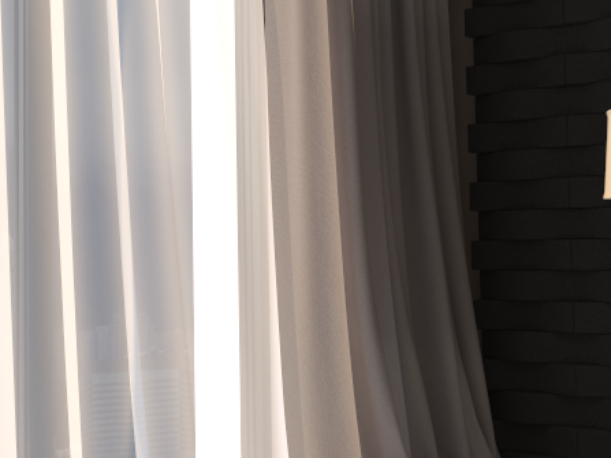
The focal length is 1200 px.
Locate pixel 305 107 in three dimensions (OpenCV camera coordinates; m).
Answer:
(0.00, -0.35, 3.49)

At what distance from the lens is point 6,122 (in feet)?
8.82

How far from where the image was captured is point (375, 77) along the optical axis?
374 cm

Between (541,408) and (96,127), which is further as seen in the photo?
(541,408)

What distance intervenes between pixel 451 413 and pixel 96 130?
5.12 ft

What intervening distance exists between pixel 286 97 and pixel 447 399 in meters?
1.11

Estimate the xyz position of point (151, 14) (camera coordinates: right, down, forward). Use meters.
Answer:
(-0.37, -0.52, 2.97)

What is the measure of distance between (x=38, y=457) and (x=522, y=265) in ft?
6.00

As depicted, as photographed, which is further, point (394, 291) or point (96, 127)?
point (394, 291)

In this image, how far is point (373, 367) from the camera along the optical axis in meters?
3.52

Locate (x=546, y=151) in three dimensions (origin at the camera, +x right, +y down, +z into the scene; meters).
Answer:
(0.78, -0.25, 3.87)

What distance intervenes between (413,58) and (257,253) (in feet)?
3.10

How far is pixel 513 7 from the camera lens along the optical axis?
396cm

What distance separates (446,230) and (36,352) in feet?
5.58

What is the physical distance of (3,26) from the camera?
2.68 metres

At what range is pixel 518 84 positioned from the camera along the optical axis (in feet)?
13.0

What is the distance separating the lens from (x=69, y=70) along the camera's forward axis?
2.84 metres

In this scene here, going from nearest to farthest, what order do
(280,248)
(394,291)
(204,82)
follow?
1. (204,82)
2. (280,248)
3. (394,291)

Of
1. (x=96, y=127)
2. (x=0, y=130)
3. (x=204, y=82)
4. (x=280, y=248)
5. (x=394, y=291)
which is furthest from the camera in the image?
(x=394, y=291)

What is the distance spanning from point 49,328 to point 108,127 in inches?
18.7

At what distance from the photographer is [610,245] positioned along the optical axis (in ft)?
12.2

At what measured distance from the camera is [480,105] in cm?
408
